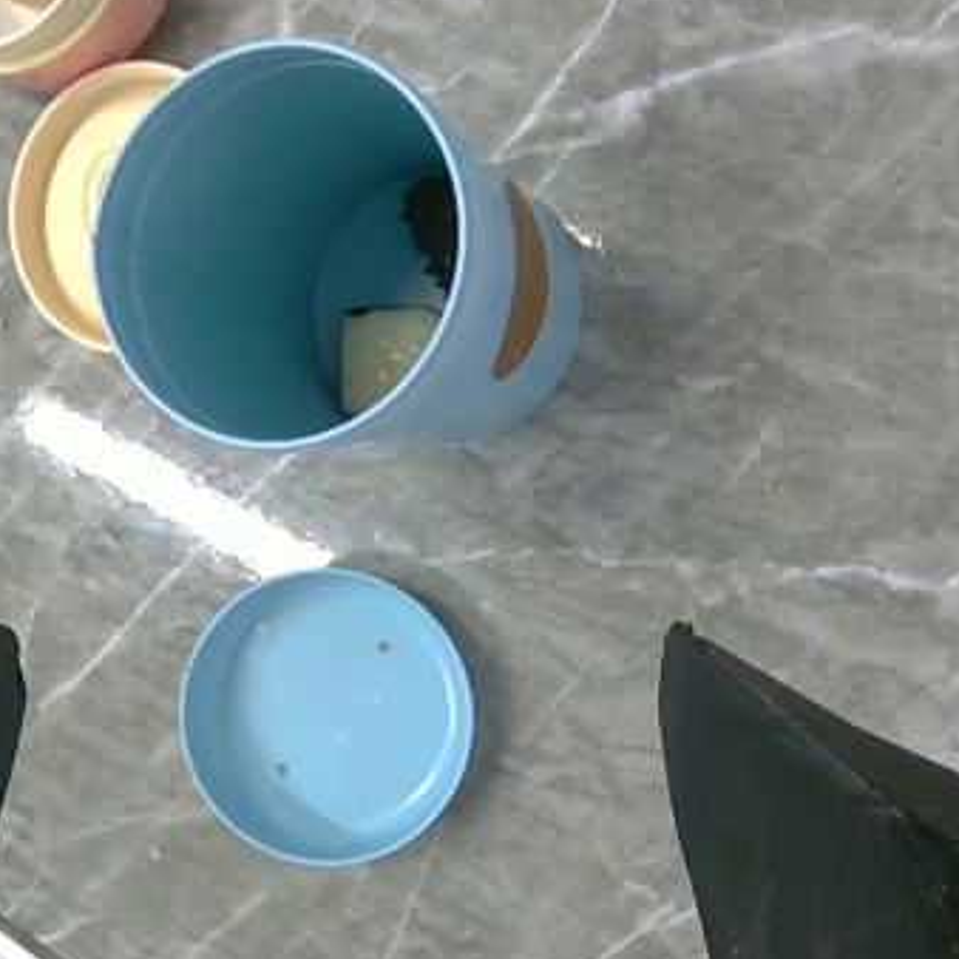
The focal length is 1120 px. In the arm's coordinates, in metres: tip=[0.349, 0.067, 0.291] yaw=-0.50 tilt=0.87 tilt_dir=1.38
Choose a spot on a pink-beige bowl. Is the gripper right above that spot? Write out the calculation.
Pink-beige bowl: pixel (109, 9)
Going straight down, the gripper lands at: (632, 523)
Gap right in the image ≈ -0.193 m
Gap up in the image ≈ 0.197 m
Image right, in the arm's axes = (cos(yaw), sin(yaw)) = (cos(-0.50), sin(-0.50)) = (0.878, -0.479)
Image up, in the arm's axes = (-sin(yaw), cos(yaw)) = (0.479, 0.878)
Move = gap right × image right + gap up × image up = -0.193 × (0.878, -0.479) + 0.197 × (0.479, 0.878) = (-0.075, 0.265) m
Target = tip + move = (0.349, 0.067) + (-0.075, 0.265) = (0.274, 0.332) m
Distance to move = √((-0.075)² + 0.265²) = 0.275 m
Lined up (within 0.02 m)? 0.275 ≥ 0.02, so no
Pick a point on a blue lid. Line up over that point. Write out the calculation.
Blue lid: pixel (330, 719)
Going straight down, the gripper lands at: (632, 523)
Gap right in the image ≈ -0.115 m
Gap up in the image ≈ -0.079 m
Image right, in the arm's axes = (cos(yaw), sin(yaw)) = (cos(-0.50), sin(-0.50)) = (0.878, -0.479)
Image up, in the arm's axes = (-sin(yaw), cos(yaw)) = (0.479, 0.878)
Move = gap right × image right + gap up × image up = -0.115 × (0.878, -0.479) + (-0.079) × (0.479, 0.878) = (-0.139, -0.014) m
Target = tip + move = (0.349, 0.067) + (-0.139, -0.014) = (0.210, 0.053) m
Distance to move = √((-0.139)² + (-0.014)²) = 0.140 m
Lined up already (within 0.02 m)? 0.140 ≥ 0.02, so no
